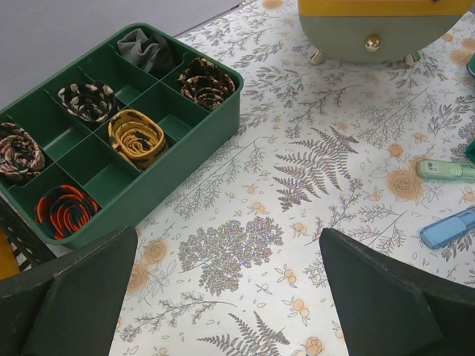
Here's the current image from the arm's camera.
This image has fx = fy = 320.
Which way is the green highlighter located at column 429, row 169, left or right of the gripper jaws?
That's right.

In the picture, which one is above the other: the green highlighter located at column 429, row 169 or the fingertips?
The green highlighter located at column 429, row 169 appears above the fingertips in the picture.

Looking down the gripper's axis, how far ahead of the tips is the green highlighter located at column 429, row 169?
20.6 centimeters along the approach axis.

